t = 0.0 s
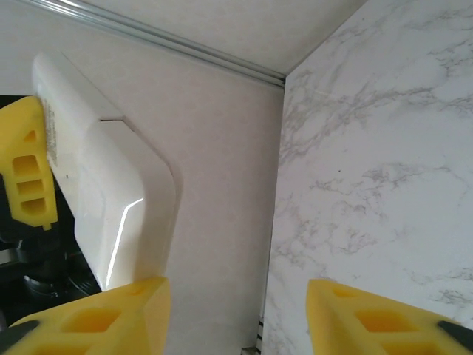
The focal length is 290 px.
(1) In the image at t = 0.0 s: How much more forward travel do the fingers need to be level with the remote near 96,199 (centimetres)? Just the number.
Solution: 0.6
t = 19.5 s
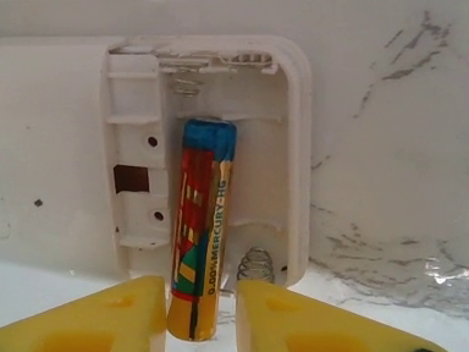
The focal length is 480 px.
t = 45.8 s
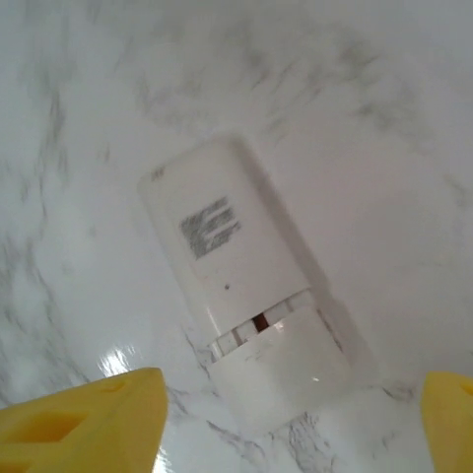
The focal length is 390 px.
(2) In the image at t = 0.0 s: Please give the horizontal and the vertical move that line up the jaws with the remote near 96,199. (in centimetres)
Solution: left by 4.2; up by 3.0
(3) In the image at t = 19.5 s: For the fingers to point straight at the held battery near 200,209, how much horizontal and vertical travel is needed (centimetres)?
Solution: left by 0.0; up by 1.6
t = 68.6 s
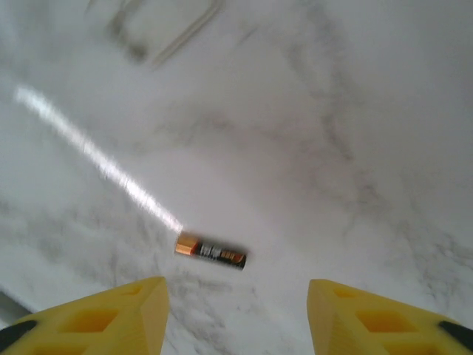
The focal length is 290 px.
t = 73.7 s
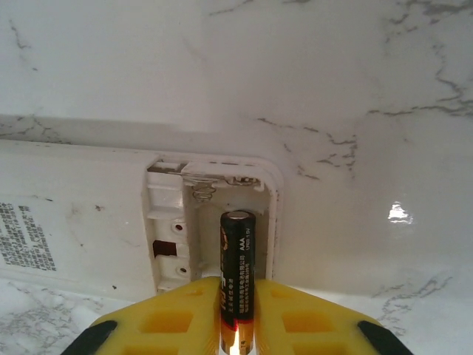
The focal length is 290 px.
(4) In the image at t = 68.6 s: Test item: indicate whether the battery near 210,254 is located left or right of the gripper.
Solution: left
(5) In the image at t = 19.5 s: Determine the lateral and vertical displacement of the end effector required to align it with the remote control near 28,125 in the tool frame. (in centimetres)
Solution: left by 3.5; up by 3.0
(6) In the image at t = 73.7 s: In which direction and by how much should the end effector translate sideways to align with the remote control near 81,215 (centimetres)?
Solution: left by 4.6
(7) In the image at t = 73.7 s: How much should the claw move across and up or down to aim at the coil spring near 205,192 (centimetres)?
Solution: left by 0.9; up by 3.5
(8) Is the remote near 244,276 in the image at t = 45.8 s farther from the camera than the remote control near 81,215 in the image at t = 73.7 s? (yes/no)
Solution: Yes
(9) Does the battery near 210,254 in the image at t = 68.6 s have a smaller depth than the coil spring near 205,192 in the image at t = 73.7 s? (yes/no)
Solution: No
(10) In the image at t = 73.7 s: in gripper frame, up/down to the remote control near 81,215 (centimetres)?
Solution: up by 2.7
